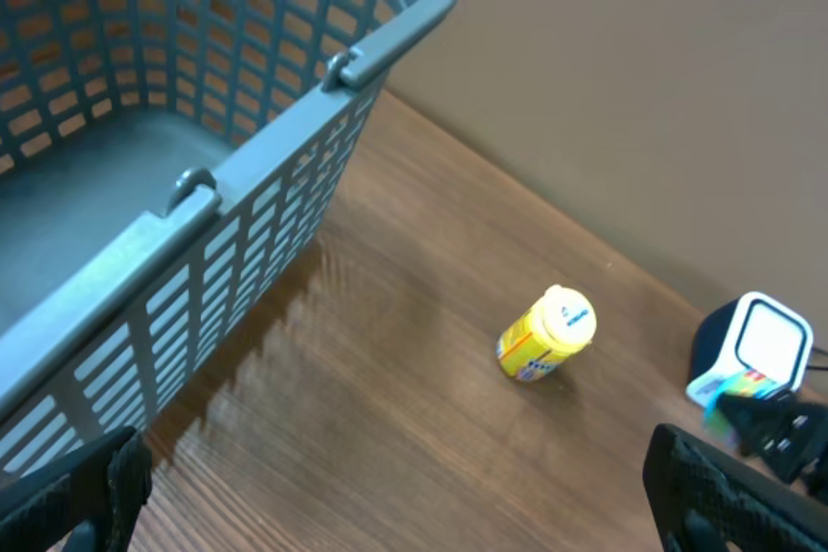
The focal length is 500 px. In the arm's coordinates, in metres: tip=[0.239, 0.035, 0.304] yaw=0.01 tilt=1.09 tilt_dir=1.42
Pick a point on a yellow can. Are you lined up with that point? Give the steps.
Yellow can: pixel (552, 331)
Going straight down, the gripper lands: below the image
Gap right in the image ≈ 0.209 m
Gap up in the image ≈ 0.178 m
Image right, in the arm's axes = (cos(yaw), sin(yaw)) = (cos(0.01), sin(0.01)) = (1.000, 0.010)
Image up, in the arm's axes = (-sin(yaw), cos(yaw)) = (-0.010, 1.000)
Move = gap right × image right + gap up × image up = 0.209 × (1.000, 0.010) + 0.178 × (-0.010, 1.000) = (0.207, 0.180) m
Target = tip + move = (0.239, 0.035) + (0.207, 0.180) = (0.446, 0.215) m
Length of the move = √(0.207² + 0.180²) = 0.274 m
Lined up (within 0.02 m)? 0.274 ≥ 0.02, so no
